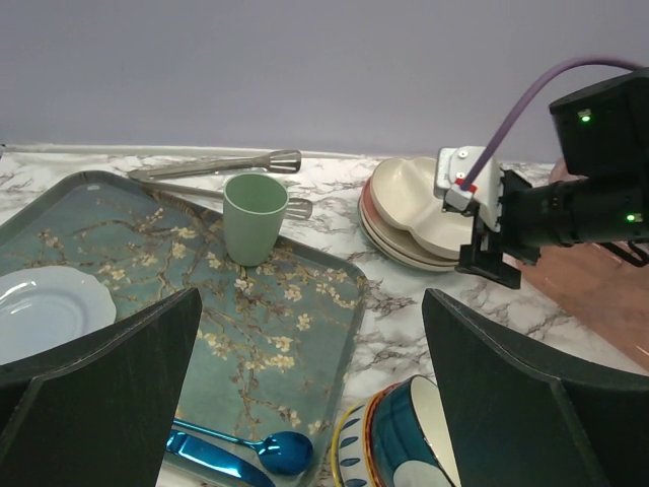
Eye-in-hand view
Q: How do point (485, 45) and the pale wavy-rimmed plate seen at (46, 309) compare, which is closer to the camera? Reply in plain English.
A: Looking at point (485, 45) and the pale wavy-rimmed plate seen at (46, 309), what sits nearer the lens is the pale wavy-rimmed plate seen at (46, 309).
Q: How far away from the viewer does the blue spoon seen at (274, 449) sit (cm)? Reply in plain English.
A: The camera sees the blue spoon seen at (274, 449) at a depth of 37.0 cm.
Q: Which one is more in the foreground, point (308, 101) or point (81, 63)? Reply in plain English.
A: Comparing point (308, 101) and point (81, 63), the smaller distance from the camera belongs to point (81, 63).
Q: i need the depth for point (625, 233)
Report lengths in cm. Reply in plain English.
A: By my estimate, point (625, 233) is 29.2 cm from the camera.
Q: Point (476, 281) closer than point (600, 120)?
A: No
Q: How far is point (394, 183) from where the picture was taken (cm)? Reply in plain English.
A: The range from the camera to point (394, 183) is 62.3 cm.
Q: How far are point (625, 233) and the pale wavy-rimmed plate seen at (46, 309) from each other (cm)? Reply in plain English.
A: The distance separating point (625, 233) and the pale wavy-rimmed plate seen at (46, 309) is roughly 54.1 cm.
